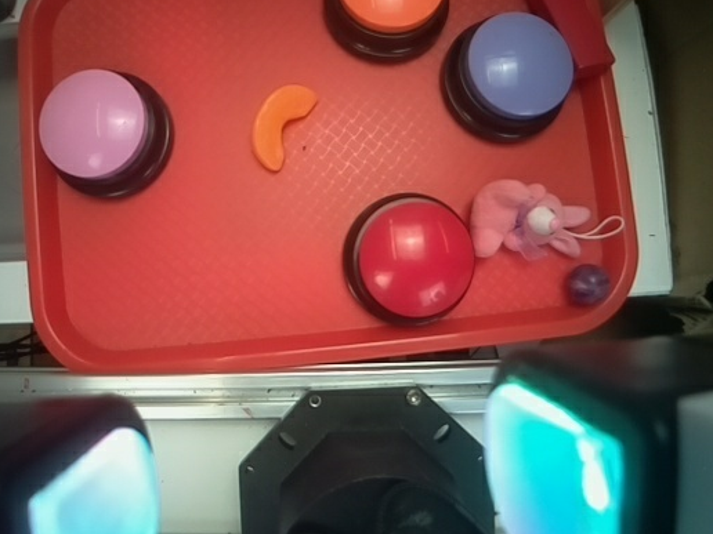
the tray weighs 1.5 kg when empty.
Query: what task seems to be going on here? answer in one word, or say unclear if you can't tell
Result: unclear
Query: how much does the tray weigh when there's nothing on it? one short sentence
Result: the empty tray weighs 1.5 kg.
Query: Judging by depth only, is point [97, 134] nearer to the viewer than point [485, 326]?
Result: yes
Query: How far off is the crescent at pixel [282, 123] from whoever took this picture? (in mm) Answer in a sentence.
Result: The depth is 306 mm.
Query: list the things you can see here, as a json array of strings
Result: ["red tray", "pink button", "orange button", "blue button", "red button", "orange crescent", "pink plush toy", "purple ball", "red object at the tray's corner", "black gripper parts"]
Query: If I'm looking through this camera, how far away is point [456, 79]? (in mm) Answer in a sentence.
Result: It's about 307 mm away.
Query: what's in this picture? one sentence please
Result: a gripper's camera looks down at a red tray holding four round domed buttons, an orange crescent, a small pink plush toy and a purple ball.
